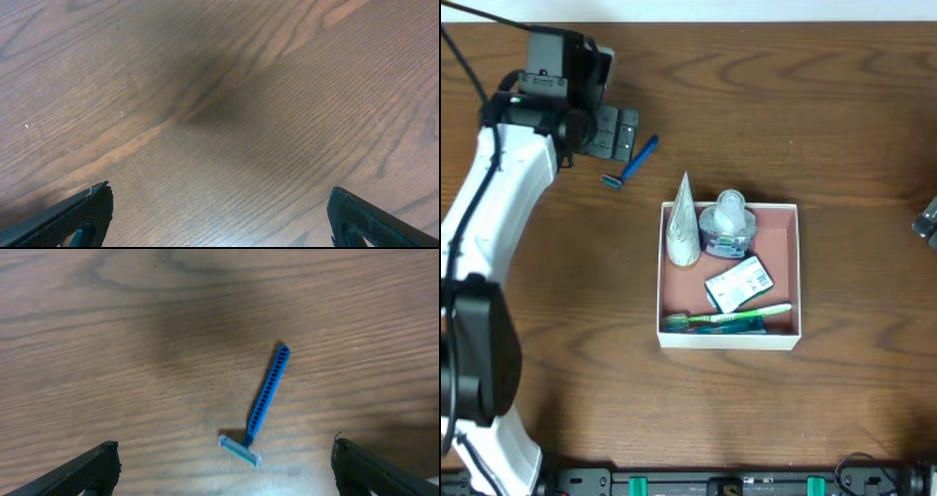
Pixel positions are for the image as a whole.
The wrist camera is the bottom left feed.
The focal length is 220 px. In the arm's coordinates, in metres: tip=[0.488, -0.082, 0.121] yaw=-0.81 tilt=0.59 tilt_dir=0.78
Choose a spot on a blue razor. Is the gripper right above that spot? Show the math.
Blue razor: pixel (264, 403)
Where the gripper would land: (222, 424)
Offset right in the image ≈ 0.041 m
Offset up in the image ≈ 0.022 m
Image right, in the arm's axes = (cos(yaw), sin(yaw)) = (cos(-0.81), sin(-0.81)) = (0.689, -0.724)
Image up, in the arm's axes = (-sin(yaw), cos(yaw)) = (0.724, 0.689)
Move = offset right * image right + offset up * image up = 0.041 * (0.689, -0.724) + 0.022 * (0.724, 0.689) = (0.044, -0.015) m
Target = tip + move = (0.488, -0.082) + (0.044, -0.015) = (0.532, -0.097) m
Distance to move = sqrt(0.044^2 + (-0.015)^2) = 0.046 m
Lined up (within 0.02 m)? 0.046 >= 0.02, so no
